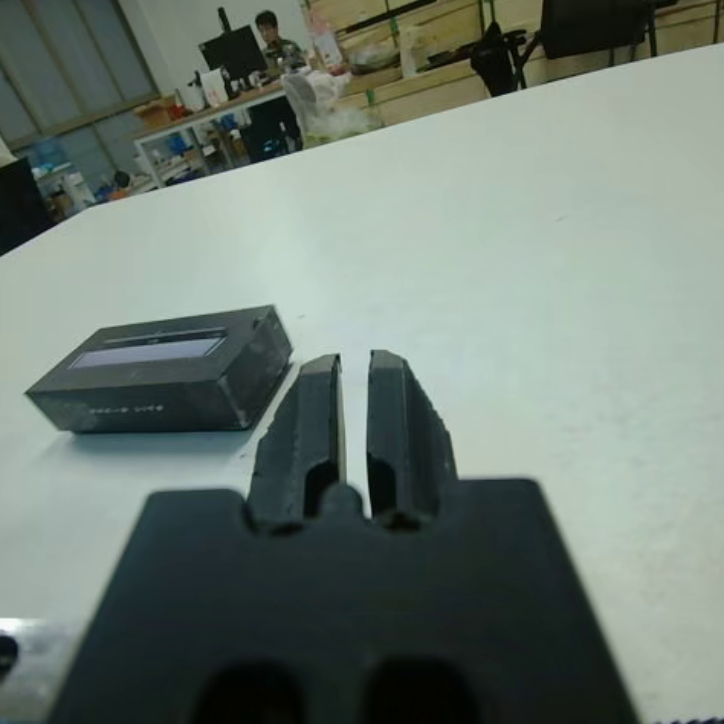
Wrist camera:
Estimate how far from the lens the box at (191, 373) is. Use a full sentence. From where the picture was taken, the box at (191, 373) is about 0.184 m away.
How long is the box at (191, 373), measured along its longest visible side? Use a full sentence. The length of the box at (191, 373) is about 0.124 m.
